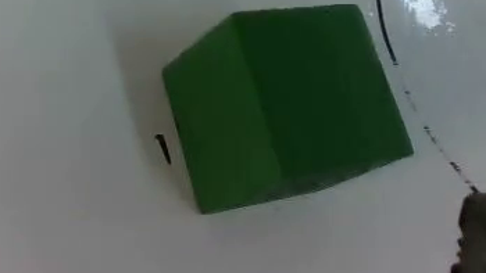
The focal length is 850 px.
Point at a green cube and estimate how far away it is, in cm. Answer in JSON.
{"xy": [286, 106], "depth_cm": 23.5}
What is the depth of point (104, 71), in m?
0.28
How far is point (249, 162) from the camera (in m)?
0.24
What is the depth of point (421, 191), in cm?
31.5
